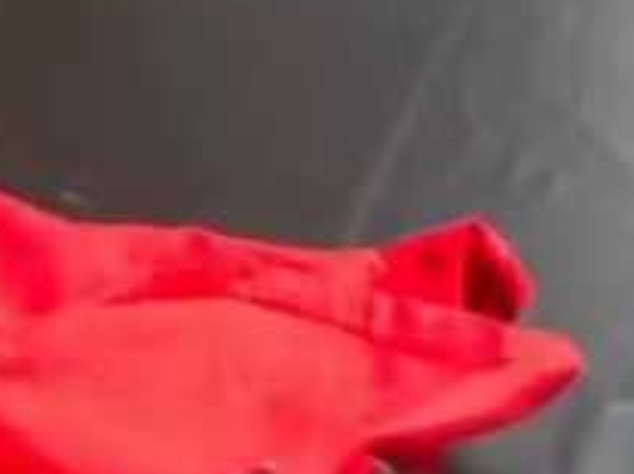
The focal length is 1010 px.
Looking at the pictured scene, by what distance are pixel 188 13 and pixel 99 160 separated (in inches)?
5.08

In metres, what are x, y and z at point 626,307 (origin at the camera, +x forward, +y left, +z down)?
(0.335, -0.101, 0.023)

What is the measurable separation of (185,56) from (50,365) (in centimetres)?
23.1

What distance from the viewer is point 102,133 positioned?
423 millimetres

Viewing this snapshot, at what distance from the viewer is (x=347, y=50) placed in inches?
18.59

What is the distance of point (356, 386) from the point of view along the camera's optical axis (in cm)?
27.1

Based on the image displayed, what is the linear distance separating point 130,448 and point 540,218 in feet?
0.592

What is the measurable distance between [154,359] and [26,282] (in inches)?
2.55

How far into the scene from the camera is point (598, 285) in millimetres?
343

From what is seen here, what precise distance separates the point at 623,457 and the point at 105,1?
35.5 cm

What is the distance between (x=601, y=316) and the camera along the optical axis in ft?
1.087

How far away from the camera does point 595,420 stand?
0.297 meters

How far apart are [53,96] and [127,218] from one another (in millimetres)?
101

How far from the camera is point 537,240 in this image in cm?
36.3

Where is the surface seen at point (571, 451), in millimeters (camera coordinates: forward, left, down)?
(288, -72, 61)

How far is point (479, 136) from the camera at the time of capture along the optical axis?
1.360 ft

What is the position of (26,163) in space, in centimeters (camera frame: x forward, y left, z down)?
(40.5, 11.8, -3.0)

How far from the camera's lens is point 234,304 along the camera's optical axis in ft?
0.959
